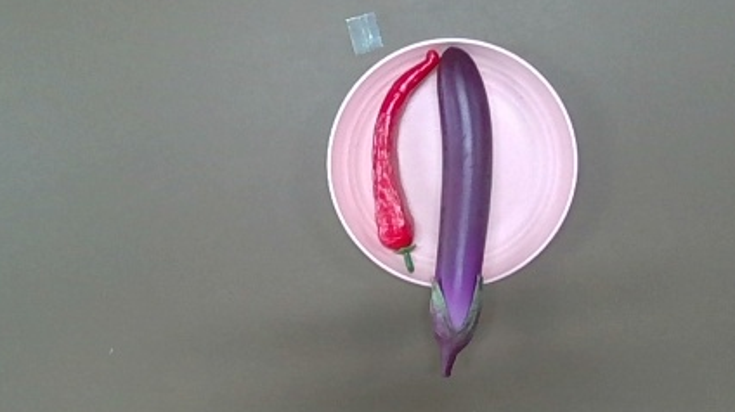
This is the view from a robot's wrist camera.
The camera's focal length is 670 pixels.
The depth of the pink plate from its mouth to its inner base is 0.9 inches.
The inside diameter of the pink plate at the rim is 7.3 inches.
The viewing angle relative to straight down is 7 degrees.
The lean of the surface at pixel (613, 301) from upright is 90 degrees.
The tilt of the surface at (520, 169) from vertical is 84 degrees.
